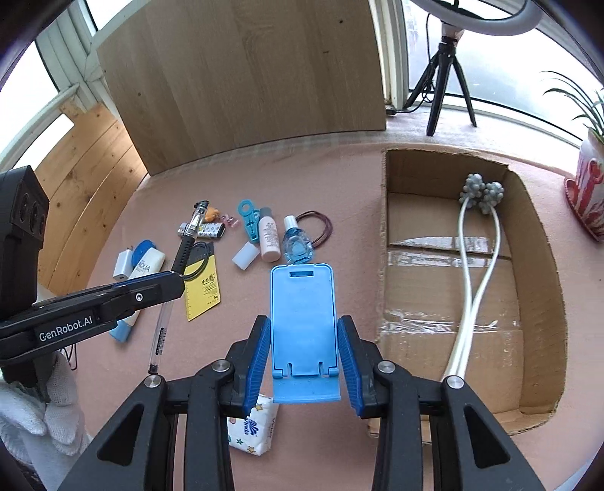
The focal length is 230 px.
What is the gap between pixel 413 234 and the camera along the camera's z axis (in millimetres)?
224

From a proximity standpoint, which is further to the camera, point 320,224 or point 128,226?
point 128,226

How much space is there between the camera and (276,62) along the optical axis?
0.891ft

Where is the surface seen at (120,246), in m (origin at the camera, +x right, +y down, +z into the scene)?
(-0.362, -0.031, 0.356)

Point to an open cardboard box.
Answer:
[544, 272]

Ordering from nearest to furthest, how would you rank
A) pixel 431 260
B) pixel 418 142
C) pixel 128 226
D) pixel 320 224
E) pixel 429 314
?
pixel 429 314, pixel 431 260, pixel 320 224, pixel 418 142, pixel 128 226

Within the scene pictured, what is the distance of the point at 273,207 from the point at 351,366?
24.5 centimetres

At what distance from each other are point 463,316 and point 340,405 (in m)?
0.130

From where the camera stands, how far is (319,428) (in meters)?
0.161

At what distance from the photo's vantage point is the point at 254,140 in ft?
1.293

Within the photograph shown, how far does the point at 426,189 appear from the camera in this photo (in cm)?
23.9

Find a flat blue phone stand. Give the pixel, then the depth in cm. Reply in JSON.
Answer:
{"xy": [303, 321], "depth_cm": 12.0}

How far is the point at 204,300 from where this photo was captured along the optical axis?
0.248 meters

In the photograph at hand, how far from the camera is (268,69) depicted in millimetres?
281

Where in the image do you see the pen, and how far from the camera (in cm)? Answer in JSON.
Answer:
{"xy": [185, 249], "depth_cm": 16.5}

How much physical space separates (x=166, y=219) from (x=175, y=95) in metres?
0.253

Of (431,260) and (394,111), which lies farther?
(394,111)

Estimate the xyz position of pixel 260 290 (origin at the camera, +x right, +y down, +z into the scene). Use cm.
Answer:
(-4.5, 3.0, 24.0)

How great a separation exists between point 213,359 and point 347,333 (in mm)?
170

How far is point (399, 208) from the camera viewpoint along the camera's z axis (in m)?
0.244

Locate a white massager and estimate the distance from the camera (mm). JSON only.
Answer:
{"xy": [467, 282], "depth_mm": 172}
